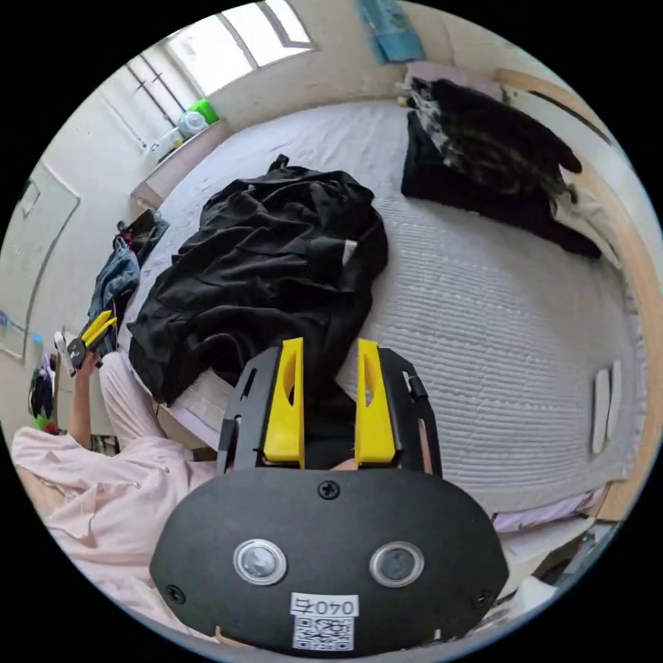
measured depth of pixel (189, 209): 599 millimetres
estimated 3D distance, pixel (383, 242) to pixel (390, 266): 39 millimetres
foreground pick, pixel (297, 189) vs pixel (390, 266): pixel (390, 266)
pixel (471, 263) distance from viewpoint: 255 millimetres
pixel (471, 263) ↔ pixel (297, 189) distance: 383 millimetres
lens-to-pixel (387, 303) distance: 268 millimetres
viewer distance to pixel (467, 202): 256 millimetres
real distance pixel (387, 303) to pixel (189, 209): 939 millimetres
